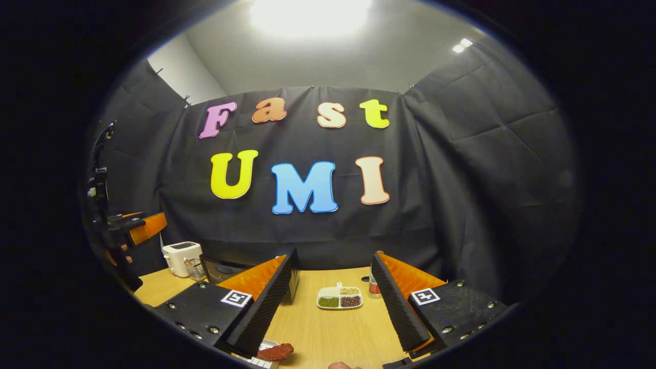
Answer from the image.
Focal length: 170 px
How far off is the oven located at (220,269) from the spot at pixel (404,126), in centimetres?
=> roughly 127.6 cm
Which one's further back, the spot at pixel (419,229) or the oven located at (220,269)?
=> The spot at pixel (419,229), by depth.
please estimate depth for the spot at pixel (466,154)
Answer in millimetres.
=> I'd estimate 583 mm.
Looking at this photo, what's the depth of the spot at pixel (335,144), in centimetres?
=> Roughly 87.2 cm.
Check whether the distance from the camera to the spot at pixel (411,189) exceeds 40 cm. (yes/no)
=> Yes
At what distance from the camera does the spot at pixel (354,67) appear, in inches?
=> It's about 59.4 in away.
